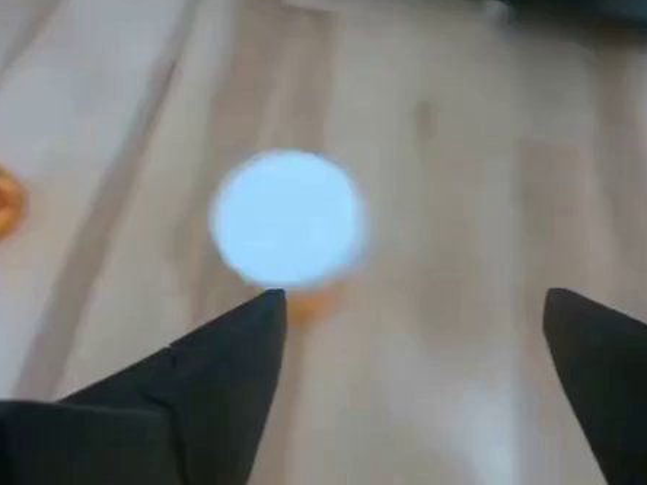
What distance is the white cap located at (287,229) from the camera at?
14.2 centimetres
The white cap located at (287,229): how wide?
4.7 centimetres
